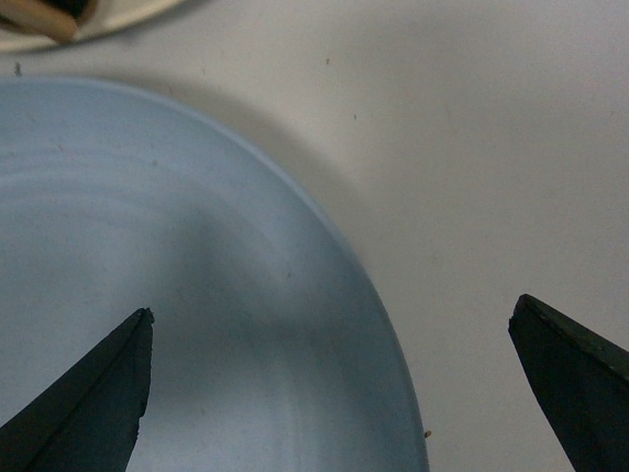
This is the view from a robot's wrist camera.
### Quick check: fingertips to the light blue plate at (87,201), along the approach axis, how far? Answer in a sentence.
Projected onto the approach axis, the distance from the fingertips to the light blue plate at (87,201) comes to 5.0cm.

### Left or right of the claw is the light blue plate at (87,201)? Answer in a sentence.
To line up with the light blue plate at (87,201), the gripper must shift left.

